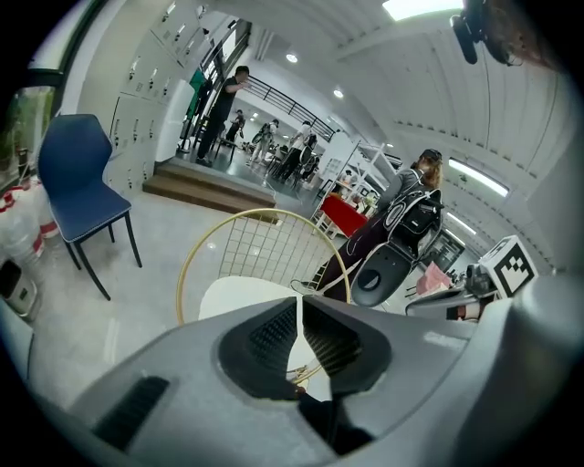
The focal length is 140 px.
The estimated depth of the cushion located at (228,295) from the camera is 1.2 feet.
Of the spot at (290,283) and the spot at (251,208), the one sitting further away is the spot at (251,208).
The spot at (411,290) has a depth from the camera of 8.1 feet.
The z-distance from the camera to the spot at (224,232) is 4.3 feet.
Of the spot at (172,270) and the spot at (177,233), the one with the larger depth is the spot at (177,233).
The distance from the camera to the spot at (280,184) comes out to 9.9 feet.
